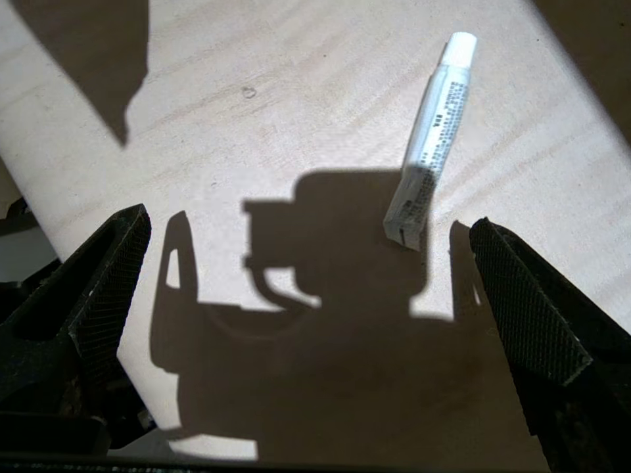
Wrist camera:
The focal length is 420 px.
the small white tube at pixel (442, 107) maximum length: 2.9 inches
width (the small white tube at pixel (442, 107)): 0.5 inches
